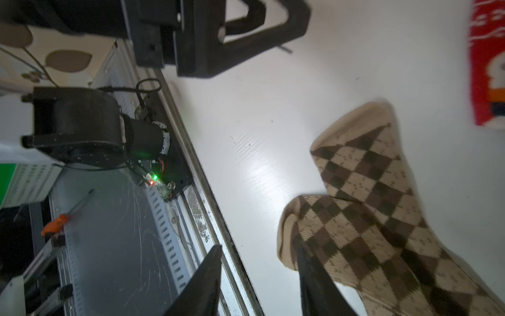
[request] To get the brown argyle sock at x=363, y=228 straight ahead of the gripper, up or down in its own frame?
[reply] Down.
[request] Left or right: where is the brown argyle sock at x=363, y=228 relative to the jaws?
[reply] Right.
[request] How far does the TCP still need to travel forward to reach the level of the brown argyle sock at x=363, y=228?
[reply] 0.065 metres.
